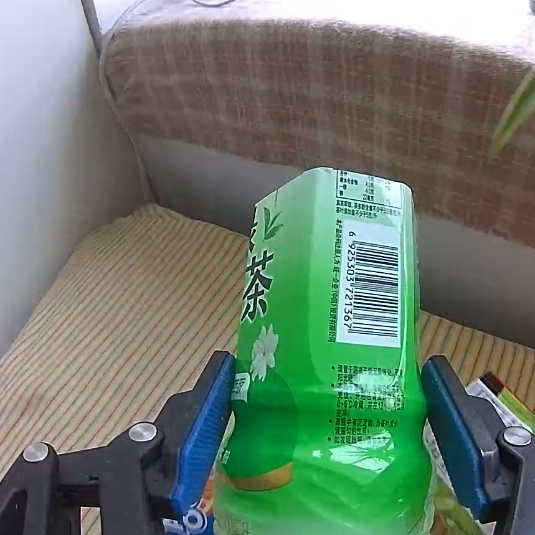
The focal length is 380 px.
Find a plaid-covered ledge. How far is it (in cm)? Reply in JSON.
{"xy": [385, 73], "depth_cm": 22.5}
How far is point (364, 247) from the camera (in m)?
0.100
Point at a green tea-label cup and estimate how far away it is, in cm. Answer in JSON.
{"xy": [329, 360], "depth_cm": 8.8}
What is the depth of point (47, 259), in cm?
34.6
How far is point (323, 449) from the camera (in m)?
0.079
